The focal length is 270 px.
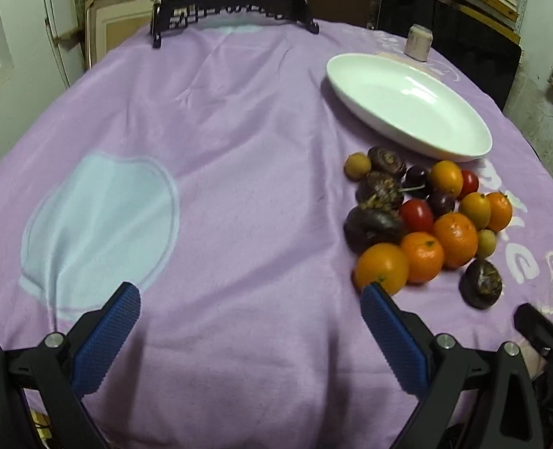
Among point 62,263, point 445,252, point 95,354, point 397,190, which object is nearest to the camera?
point 95,354

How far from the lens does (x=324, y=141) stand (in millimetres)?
260

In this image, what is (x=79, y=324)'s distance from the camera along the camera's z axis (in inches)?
2.69

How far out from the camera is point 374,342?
148mm

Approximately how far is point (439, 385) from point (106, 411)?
0.156m

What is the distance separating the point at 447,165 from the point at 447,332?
0.512 ft

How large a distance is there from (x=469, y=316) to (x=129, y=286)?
227mm

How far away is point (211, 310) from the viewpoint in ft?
0.495

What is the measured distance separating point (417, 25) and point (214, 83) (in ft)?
1.879

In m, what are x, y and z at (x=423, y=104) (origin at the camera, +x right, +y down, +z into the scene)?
(0.234, -0.180, 0.349)

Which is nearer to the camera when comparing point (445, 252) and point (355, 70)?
point (445, 252)

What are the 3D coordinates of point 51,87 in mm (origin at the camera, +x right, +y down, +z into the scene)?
(-1111, -676, 881)

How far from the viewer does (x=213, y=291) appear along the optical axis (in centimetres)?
15.9

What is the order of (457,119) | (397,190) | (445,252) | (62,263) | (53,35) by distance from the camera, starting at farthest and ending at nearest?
1. (53,35)
2. (457,119)
3. (397,190)
4. (445,252)
5. (62,263)

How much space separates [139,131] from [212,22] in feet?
1.460

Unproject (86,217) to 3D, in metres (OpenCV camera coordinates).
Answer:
(-0.143, -0.003, 0.170)

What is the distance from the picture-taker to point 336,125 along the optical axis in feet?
0.927

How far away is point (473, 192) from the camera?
0.680ft

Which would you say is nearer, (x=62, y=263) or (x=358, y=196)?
(x=62, y=263)

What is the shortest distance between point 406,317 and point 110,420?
154 millimetres

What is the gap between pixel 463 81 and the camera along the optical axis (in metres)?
0.485

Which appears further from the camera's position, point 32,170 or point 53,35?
point 53,35

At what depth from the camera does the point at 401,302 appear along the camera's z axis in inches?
6.68
